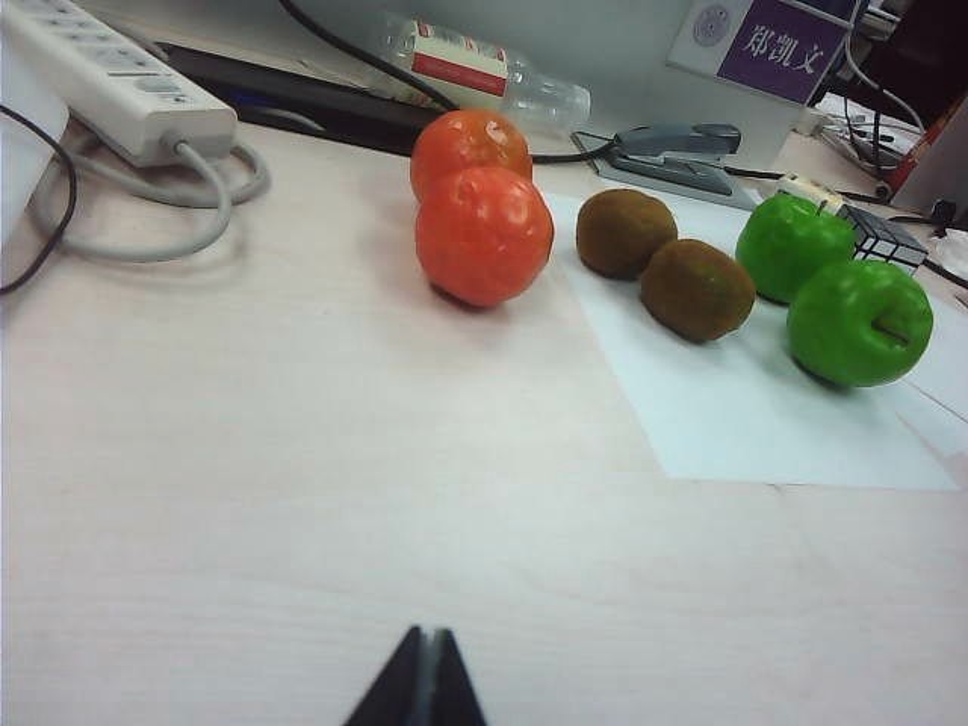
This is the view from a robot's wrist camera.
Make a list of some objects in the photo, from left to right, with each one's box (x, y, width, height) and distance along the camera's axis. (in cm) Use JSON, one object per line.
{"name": "white power strip", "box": [0, 0, 236, 166], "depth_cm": 35.9}
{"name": "white paper sheet", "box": [0, 39, 68, 205], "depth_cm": 30.8}
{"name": "clear plastic bottle", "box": [368, 14, 223, 118], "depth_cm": 57.5}
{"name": "red tomato", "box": [410, 109, 122, 92], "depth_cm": 41.1}
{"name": "red tomato", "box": [416, 166, 138, 141], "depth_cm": 35.0}
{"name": "white paper sheet", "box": [546, 195, 422, 295], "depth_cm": 40.1}
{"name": "stapler", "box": [575, 124, 181, 86], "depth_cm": 65.8}
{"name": "brown kiwi", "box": [576, 189, 102, 91], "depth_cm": 45.5}
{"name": "brown kiwi", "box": [640, 239, 116, 103], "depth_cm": 42.2}
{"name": "purple white name card", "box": [669, 0, 181, 103], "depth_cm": 68.4}
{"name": "green apple", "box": [735, 194, 120, 110], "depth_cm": 49.2}
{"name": "white power strip", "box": [776, 174, 69, 41], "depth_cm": 70.7}
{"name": "green apple", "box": [786, 260, 147, 126], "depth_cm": 42.0}

